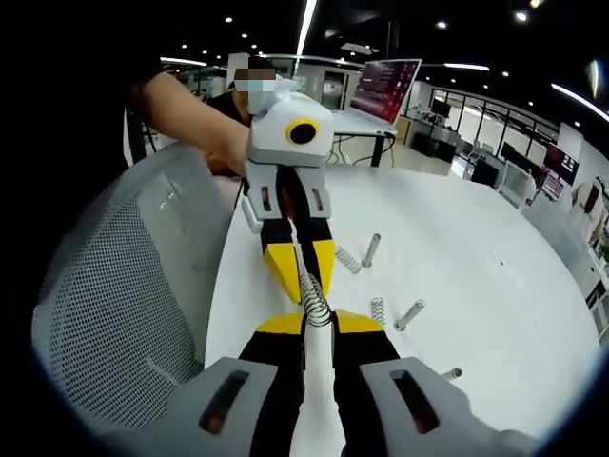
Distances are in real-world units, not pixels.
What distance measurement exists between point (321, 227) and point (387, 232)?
9.77 inches

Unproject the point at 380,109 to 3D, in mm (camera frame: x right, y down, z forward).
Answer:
(211, -355, 531)

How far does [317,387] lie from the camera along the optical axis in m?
0.157

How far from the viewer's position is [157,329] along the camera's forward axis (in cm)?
14.6

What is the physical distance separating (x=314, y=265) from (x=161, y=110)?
30.3 cm

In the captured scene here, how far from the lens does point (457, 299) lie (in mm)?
253

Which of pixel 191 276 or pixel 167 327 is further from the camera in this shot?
pixel 191 276

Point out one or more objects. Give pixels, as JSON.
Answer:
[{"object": "grey mesh chair", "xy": [125, 287]}]

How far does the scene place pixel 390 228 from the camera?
39.4cm

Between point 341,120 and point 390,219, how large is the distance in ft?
1.147

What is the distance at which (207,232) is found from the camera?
0.295m

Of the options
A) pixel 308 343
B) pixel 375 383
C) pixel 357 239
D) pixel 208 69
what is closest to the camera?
pixel 375 383

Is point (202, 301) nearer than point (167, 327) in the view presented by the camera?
No

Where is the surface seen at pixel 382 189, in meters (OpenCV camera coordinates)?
(0.194, -0.095, 0.534)

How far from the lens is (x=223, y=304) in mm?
224

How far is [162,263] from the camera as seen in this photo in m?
0.193

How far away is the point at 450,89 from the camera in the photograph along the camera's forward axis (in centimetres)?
387.4

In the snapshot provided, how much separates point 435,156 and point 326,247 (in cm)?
525.4
